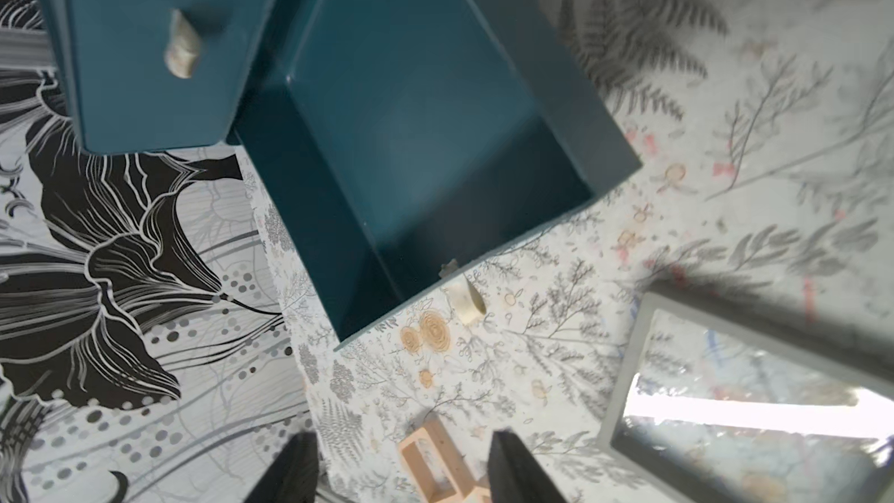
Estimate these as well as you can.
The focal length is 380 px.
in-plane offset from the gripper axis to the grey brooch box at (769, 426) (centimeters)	18.8 right; 8.1 down
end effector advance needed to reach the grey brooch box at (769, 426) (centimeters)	7.3
